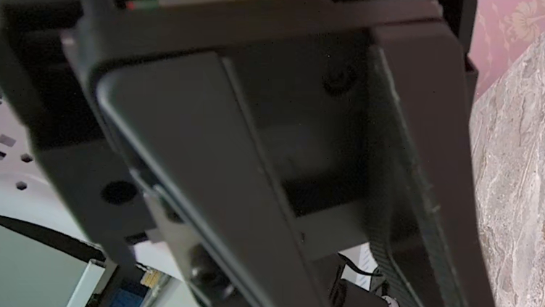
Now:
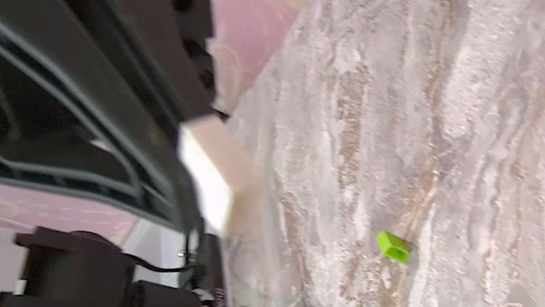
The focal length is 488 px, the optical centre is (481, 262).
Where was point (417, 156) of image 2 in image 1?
out of view
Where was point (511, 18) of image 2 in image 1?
out of view
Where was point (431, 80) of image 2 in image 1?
out of view
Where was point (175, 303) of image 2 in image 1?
out of view
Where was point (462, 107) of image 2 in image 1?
out of view
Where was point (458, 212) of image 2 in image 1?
out of view
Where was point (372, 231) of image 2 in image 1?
out of view
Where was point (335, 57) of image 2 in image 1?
out of view
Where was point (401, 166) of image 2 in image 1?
out of view
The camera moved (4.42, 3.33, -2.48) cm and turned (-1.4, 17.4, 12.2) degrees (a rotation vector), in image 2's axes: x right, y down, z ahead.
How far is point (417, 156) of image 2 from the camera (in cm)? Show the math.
Match in image 1: out of view, so can't triangulate
Depth ≈ 35.2 cm
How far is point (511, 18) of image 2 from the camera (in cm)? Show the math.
Match in image 1: out of view, so can't triangulate
Depth ≈ 32.7 cm
